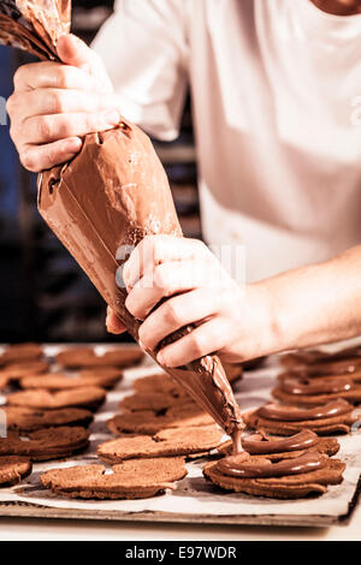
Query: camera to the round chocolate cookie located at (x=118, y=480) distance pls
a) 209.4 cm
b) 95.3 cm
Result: b)
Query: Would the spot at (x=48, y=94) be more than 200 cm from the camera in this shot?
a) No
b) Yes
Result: a)
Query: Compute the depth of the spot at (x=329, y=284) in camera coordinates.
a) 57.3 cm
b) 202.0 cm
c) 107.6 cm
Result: c)
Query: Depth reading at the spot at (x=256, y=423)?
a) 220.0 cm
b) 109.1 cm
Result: b)
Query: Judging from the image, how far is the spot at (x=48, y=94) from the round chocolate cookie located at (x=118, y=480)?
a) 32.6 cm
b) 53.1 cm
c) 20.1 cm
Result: a)
